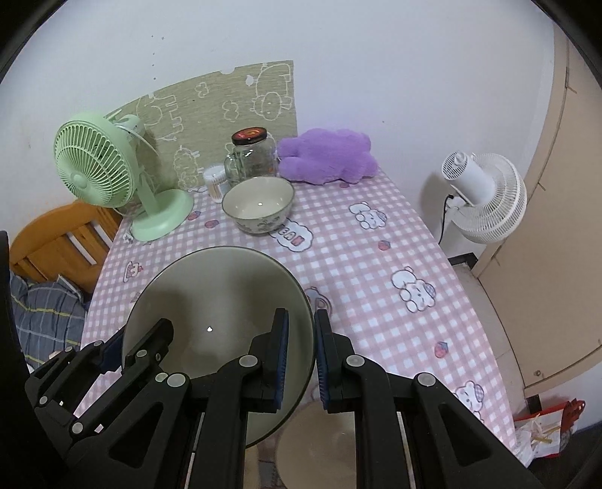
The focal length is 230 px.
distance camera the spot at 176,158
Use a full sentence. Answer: The z-distance from the camera to the spot at 176,158 is 47.8 centimetres.
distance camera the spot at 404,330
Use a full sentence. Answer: The z-distance from the camera to the spot at 404,330 is 28.5 centimetres.
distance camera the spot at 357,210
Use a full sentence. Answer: The z-distance from the camera to the spot at 357,210 is 44.4 centimetres.
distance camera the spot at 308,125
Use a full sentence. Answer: The z-distance from the camera to the spot at 308,125 is 48.9 centimetres.
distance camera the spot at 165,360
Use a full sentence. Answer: The z-distance from the camera to the spot at 165,360 is 13.3 centimetres.
